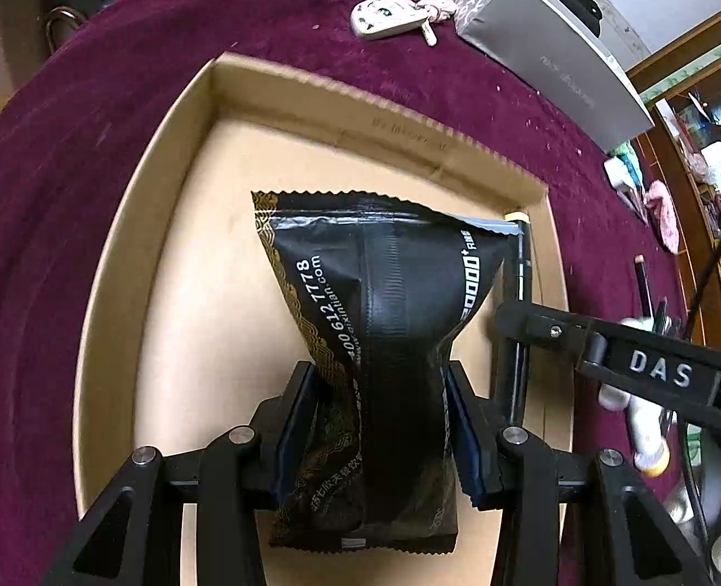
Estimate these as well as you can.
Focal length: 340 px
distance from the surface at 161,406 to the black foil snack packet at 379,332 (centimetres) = 8.8
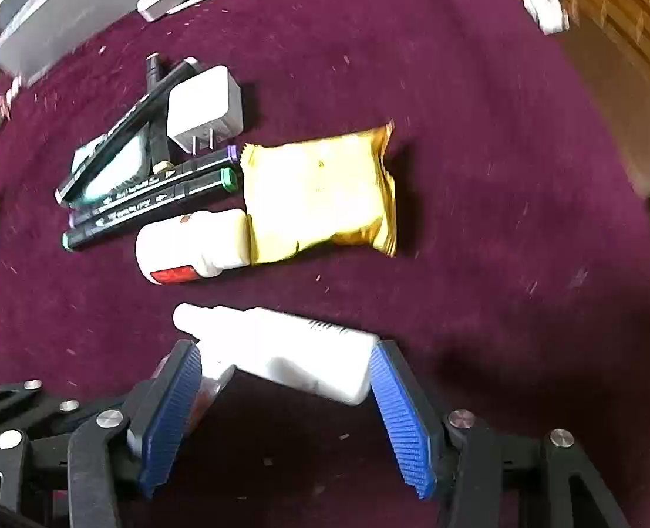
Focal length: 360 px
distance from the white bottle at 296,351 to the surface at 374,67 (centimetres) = 18.0
